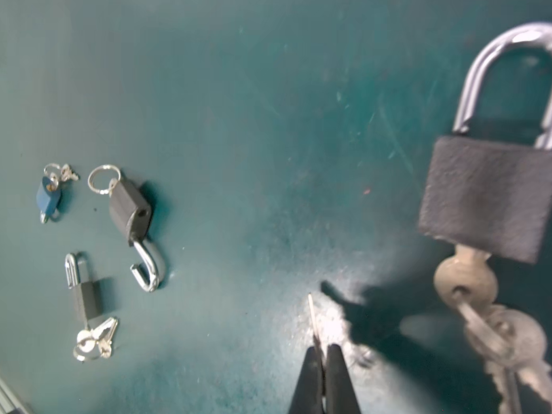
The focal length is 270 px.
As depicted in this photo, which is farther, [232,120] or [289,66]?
[232,120]

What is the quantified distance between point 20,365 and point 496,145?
1.890 ft

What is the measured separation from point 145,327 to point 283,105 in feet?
0.589

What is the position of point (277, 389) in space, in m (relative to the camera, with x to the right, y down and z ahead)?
(0.001, 0.083, 0.131)

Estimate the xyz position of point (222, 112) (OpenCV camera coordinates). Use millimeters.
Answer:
(-27, -46, 148)

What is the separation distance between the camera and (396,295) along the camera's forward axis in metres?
0.091

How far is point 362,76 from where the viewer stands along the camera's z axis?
0.096m

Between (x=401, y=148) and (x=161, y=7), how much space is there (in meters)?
0.173

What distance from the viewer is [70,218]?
29.1cm

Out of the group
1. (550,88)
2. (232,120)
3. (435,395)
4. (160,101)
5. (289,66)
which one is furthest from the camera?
(160,101)

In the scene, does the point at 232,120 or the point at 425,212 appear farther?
the point at 232,120

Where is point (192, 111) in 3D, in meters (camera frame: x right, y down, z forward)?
(-0.046, -0.051, 0.164)

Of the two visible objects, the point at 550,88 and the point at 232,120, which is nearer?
the point at 550,88

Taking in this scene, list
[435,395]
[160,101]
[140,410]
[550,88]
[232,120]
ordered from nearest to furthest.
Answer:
1. [550,88]
2. [435,395]
3. [232,120]
4. [160,101]
5. [140,410]

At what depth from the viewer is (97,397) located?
0.885 ft

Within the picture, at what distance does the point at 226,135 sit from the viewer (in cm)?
14.6

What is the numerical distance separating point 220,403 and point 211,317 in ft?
0.152

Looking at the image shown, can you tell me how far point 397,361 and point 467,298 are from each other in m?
0.036

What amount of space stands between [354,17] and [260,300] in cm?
12.2

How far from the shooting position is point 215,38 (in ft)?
0.488

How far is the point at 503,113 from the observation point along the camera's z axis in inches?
2.69

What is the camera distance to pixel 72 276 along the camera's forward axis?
0.279 meters

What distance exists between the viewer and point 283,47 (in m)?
0.120
